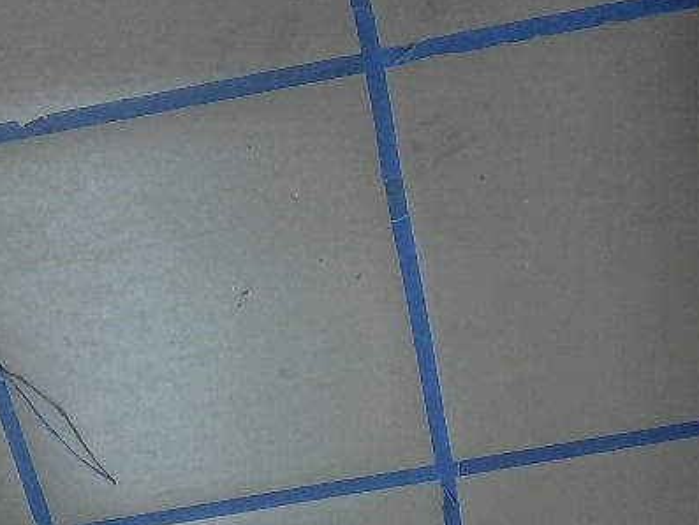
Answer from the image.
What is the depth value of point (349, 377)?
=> 0.472 metres
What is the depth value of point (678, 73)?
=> 0.425 metres
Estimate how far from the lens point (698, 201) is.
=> 0.440 metres
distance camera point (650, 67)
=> 0.425 metres
